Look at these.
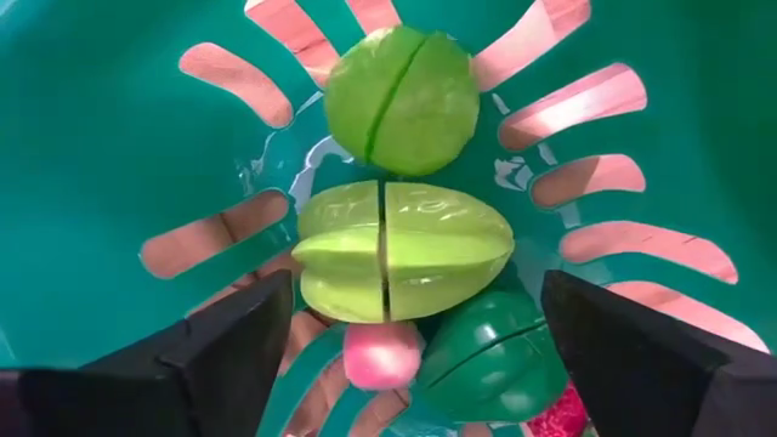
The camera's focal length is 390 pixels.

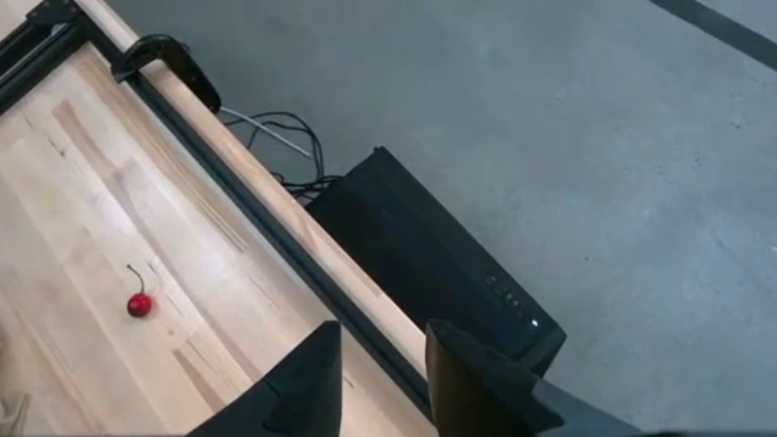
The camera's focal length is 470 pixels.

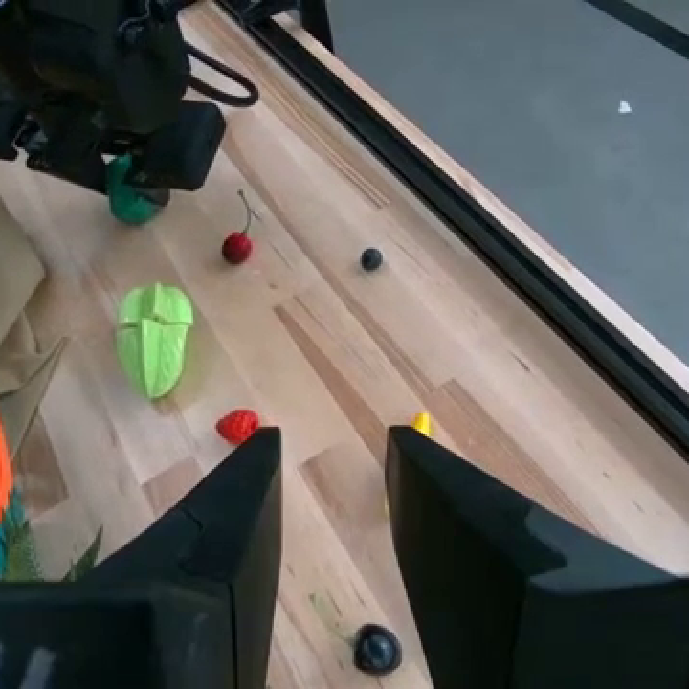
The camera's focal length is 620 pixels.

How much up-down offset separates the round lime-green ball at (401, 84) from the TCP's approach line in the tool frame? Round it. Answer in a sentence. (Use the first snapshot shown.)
Move 0.05 m up.
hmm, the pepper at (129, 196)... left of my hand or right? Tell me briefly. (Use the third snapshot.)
Left.
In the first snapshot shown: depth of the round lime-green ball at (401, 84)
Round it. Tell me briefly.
0.11 m.
